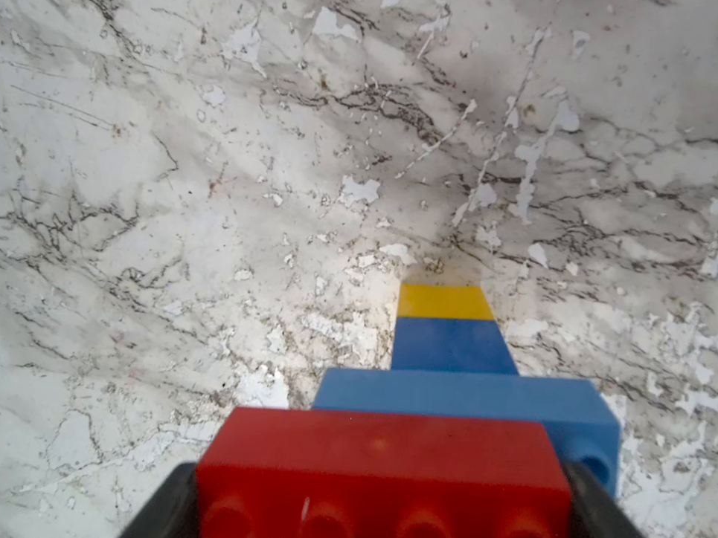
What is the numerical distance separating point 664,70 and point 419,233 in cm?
10.3

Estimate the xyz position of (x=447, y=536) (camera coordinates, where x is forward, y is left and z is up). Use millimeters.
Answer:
(77, -13, -36)

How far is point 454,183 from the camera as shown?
189 millimetres

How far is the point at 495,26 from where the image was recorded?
175 millimetres

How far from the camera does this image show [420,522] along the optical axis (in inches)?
3.01

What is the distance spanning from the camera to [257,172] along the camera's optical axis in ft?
0.65

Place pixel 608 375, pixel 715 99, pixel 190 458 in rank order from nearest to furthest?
pixel 715 99 → pixel 608 375 → pixel 190 458

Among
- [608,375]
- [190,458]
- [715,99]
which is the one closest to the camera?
[715,99]

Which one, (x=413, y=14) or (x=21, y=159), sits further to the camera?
(x=21, y=159)

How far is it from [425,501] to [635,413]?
155 millimetres

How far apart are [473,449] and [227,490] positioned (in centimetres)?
4.0

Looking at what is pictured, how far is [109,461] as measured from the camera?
23.4 centimetres

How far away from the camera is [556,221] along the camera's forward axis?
0.19 metres

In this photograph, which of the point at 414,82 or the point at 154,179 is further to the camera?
the point at 154,179

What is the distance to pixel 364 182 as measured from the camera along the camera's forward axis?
7.59 inches

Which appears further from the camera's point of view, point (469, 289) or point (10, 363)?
point (10, 363)

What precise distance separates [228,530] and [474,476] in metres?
0.04

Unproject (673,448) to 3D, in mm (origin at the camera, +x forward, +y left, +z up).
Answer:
(200, -122, -64)

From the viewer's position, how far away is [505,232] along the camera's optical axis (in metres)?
0.19

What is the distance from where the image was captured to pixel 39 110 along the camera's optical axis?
7.99 inches

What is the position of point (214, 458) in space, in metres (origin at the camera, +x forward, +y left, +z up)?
(0.084, 0.023, -0.028)

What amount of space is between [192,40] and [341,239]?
93mm

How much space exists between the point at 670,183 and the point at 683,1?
0.195 ft
